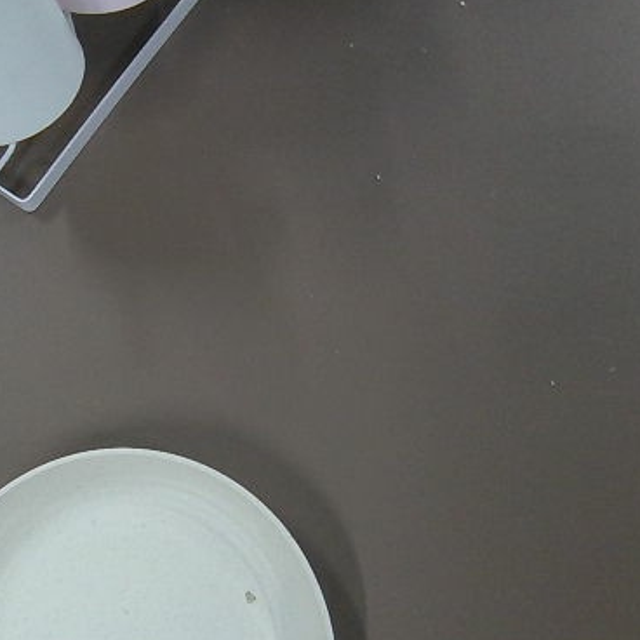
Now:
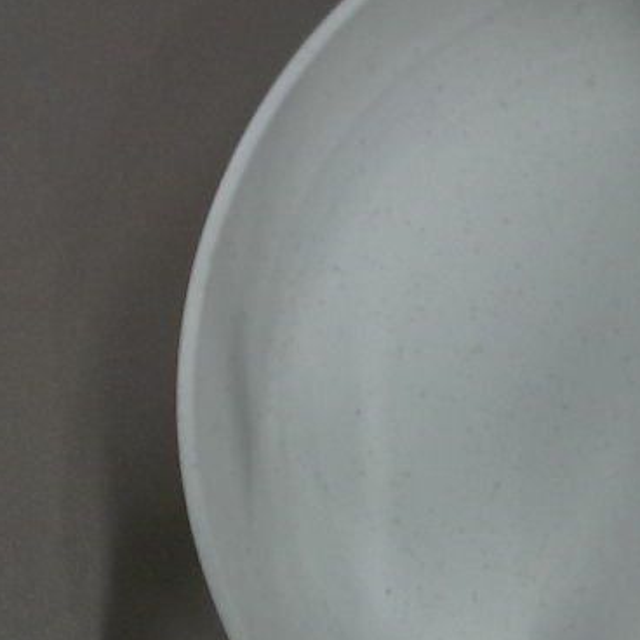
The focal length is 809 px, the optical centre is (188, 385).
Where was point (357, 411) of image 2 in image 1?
out of view
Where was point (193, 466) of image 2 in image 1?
out of view
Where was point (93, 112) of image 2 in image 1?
out of view
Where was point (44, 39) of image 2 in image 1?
out of view
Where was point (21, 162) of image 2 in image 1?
out of view
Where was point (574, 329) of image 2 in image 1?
[89, 624]
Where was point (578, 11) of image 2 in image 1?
[83, 496]
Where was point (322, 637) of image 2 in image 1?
out of view
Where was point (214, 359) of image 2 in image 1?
out of view
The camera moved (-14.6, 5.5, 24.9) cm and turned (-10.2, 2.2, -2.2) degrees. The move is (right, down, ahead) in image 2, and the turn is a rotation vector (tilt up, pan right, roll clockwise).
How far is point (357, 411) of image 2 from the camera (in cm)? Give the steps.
Same point in image 1: out of view, so can't triangulate
Estimated depth ≈ 16.5 cm
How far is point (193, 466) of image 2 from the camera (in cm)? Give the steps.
Same point in image 1: out of view, so can't triangulate
Estimated depth ≈ 14.2 cm
